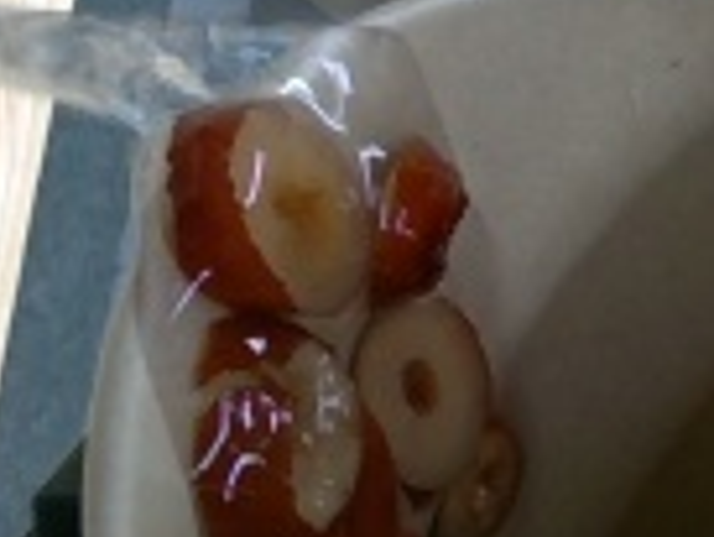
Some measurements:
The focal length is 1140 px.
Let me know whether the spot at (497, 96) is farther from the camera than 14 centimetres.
No
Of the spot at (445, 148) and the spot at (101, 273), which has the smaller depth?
The spot at (445, 148)
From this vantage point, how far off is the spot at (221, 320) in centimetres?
8.1 centimetres
